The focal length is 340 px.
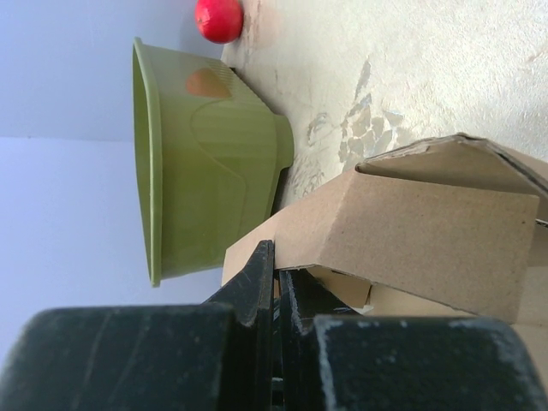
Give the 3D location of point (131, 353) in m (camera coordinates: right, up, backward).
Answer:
(-0.014, -0.013, -0.031)

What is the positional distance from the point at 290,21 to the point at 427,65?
0.236 metres

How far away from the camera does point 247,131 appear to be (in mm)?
381

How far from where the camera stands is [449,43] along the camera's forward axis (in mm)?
216

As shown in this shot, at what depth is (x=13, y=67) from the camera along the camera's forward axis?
0.595m

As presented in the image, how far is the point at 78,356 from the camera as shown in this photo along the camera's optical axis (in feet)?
0.101

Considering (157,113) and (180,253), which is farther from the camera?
(180,253)

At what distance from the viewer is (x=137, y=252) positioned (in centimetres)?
74.0

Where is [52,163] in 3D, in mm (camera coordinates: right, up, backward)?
(-518, 106, -756)

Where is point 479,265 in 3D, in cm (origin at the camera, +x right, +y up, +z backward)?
(4.4, -1.2, -7.5)

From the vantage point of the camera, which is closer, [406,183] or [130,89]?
[406,183]

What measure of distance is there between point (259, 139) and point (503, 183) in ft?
1.072

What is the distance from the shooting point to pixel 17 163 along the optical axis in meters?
0.728

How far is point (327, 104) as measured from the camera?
0.345m

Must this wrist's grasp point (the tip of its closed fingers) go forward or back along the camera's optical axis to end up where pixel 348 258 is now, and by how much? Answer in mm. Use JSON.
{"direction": "back", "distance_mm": 64}

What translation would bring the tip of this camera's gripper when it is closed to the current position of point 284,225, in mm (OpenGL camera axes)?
(3, 12, 13)

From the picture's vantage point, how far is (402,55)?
0.251 m

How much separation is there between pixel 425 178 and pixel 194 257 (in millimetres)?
375

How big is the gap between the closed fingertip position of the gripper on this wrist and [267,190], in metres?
0.275

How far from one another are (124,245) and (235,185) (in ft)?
1.519

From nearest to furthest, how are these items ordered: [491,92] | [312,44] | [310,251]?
[310,251], [491,92], [312,44]

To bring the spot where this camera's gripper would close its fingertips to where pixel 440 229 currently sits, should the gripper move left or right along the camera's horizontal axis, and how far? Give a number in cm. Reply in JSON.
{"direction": "right", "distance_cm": 4.0}

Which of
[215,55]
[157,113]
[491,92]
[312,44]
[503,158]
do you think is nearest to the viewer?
[503,158]

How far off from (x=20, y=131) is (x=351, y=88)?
2.516ft

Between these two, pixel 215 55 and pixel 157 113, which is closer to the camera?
pixel 157 113

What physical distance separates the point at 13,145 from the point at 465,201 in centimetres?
93.0

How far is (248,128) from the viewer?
0.383 meters
